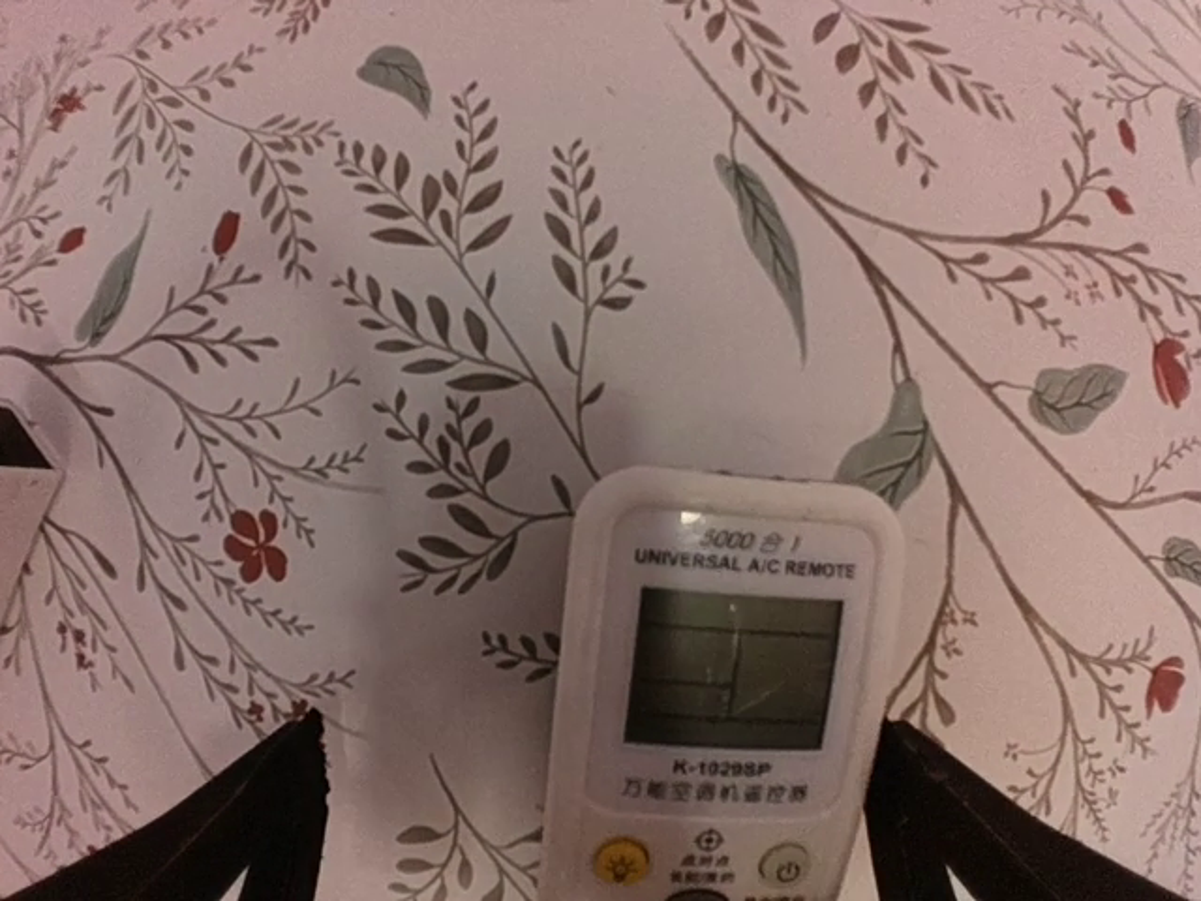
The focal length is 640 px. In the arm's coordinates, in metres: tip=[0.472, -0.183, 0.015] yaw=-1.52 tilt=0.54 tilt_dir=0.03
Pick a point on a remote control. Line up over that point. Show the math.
Remote control: at (723, 695)
Spot straight below the gripper: (597, 765)
Offset right in the image ~ 0.018 m
Offset up in the image ~ 0.015 m
Image right, in the arm's axes = (cos(yaw), sin(yaw)) = (cos(-1.52), sin(-1.52)) = (0.051, -0.999)
Image up, in the arm's axes = (-sin(yaw), cos(yaw)) = (0.999, 0.051)
Move = offset right * image right + offset up * image up = 0.018 * (0.051, -0.999) + 0.015 * (0.999, 0.051) = (0.016, -0.017) m
Goal = tip + move = (0.472, -0.183) + (0.016, -0.017) = (0.488, -0.200) m
Distance to move = sqrt(0.016**2 + (-0.017)**2) = 0.023 m
Lined up before moving (within 0.02 m)? 0.023 >= 0.02, so no
